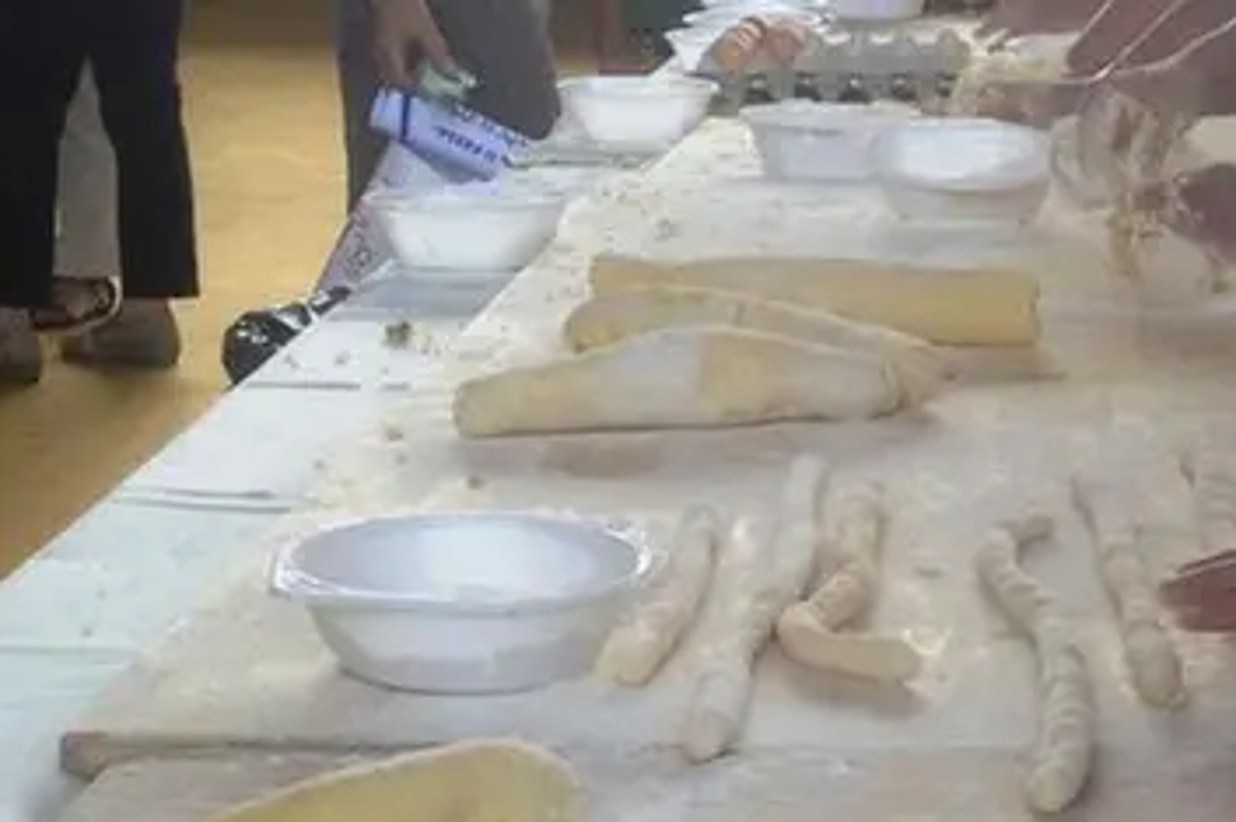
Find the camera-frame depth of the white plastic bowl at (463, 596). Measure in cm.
172.3 centimetres
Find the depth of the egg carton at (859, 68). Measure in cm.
339.0 centimetres
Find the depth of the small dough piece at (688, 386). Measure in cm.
213.3 centimetres
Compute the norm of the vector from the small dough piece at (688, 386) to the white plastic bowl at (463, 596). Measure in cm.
43.0 centimetres
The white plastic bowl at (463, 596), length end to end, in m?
0.146 metres
